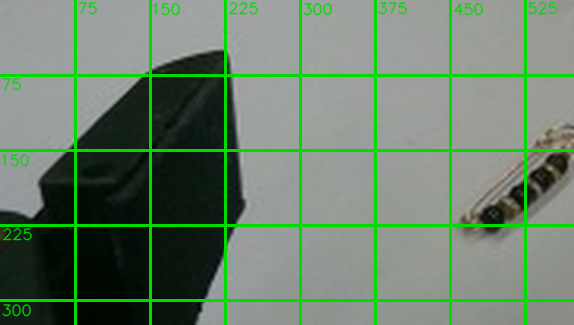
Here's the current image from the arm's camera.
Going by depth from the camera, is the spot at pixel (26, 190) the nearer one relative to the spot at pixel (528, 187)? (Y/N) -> N
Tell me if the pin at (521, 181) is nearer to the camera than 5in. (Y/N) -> N
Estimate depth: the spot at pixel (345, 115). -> 9.9in
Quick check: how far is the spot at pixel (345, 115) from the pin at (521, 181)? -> 2.8in
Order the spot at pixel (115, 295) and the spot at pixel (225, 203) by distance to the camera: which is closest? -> The spot at pixel (115, 295)
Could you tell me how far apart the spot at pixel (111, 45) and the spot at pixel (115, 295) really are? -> 9.5in
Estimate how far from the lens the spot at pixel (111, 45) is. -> 12.1in
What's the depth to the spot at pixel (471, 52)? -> 10.3in
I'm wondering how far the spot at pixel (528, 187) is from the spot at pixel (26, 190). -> 6.7in
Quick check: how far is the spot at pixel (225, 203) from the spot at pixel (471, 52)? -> 7.2in
